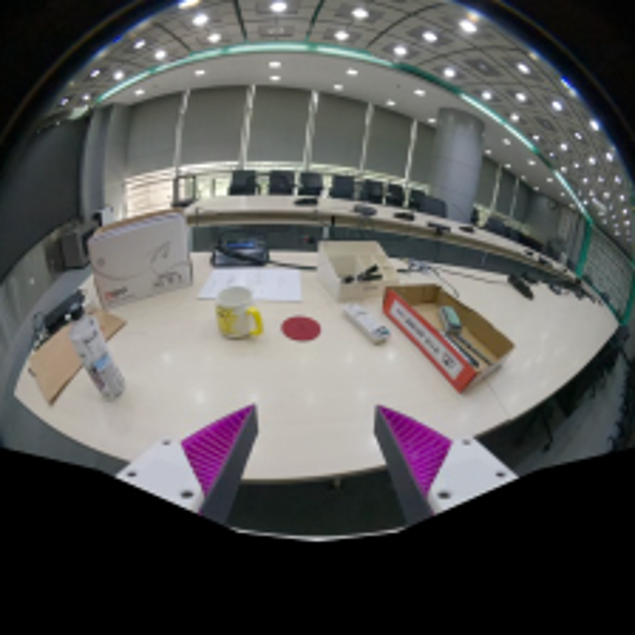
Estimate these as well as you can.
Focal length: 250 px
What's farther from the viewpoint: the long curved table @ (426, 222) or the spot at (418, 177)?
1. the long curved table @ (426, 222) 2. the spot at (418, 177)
2
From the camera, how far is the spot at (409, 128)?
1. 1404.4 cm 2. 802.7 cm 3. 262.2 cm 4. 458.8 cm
4
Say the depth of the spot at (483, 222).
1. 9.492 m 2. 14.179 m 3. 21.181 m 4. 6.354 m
4
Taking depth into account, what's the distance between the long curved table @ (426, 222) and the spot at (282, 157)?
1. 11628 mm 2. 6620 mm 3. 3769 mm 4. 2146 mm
3
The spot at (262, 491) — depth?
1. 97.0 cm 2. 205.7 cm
1
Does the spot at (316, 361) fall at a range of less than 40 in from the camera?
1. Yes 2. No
1
